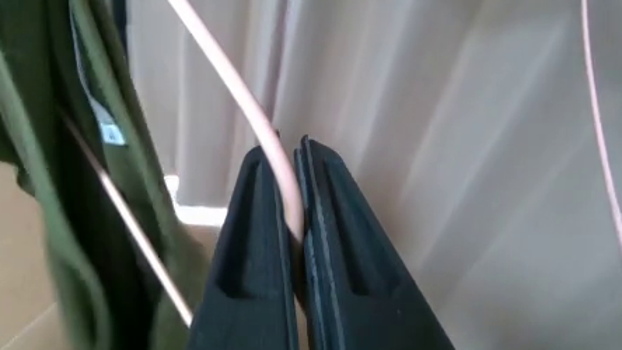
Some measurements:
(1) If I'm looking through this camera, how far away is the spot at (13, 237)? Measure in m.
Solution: Depth: 1.128 metres.
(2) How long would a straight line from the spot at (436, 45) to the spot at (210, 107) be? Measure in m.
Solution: I'd say 0.479 metres.
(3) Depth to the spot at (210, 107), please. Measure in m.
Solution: The camera is 0.937 metres from the spot at (210, 107).
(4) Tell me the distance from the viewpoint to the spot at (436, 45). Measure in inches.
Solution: It's roughly 25.5 inches from the lens.
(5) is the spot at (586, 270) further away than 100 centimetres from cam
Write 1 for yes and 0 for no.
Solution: 0
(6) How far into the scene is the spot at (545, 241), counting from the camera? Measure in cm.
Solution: 79.2 centimetres from the camera.
